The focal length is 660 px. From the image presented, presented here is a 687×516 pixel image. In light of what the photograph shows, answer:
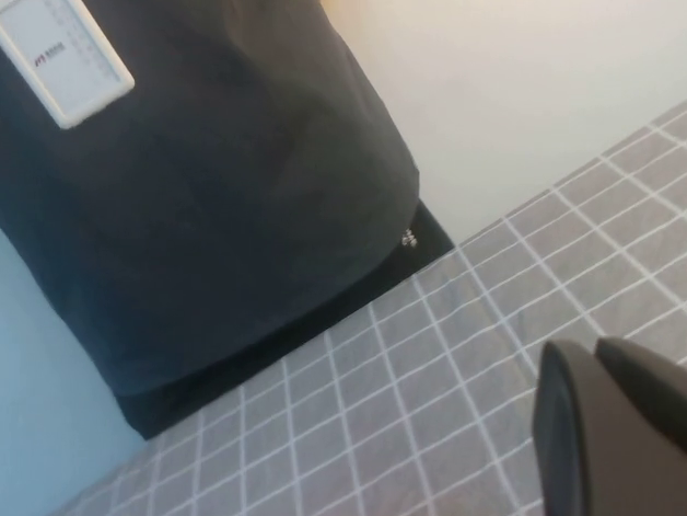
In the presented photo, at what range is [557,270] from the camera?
24.43 inches

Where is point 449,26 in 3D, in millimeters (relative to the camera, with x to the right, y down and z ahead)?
(124, -272, 783)

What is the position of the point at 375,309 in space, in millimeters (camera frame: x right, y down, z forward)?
(37, 59, 758)

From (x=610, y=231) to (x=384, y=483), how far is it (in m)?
0.32

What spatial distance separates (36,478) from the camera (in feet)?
2.59

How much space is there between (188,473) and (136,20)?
0.45 m

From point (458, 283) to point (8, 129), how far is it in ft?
1.49

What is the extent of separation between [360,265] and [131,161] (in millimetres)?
250

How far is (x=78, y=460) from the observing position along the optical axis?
790 millimetres

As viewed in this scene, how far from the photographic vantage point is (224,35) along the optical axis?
1.862ft

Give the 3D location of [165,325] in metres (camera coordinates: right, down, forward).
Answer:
(-0.180, 0.069, 0.663)

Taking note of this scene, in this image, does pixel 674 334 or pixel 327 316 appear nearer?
pixel 674 334

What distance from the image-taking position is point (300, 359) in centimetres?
75.7

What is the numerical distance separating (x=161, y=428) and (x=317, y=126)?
40.3cm

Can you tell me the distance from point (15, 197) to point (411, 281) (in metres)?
0.42

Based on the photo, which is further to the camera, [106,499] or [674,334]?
[106,499]

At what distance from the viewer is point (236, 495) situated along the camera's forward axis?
609 mm

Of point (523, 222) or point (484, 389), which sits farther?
point (523, 222)

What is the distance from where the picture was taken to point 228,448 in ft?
2.25

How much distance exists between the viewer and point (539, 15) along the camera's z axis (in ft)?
2.62

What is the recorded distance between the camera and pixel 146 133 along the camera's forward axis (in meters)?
0.58
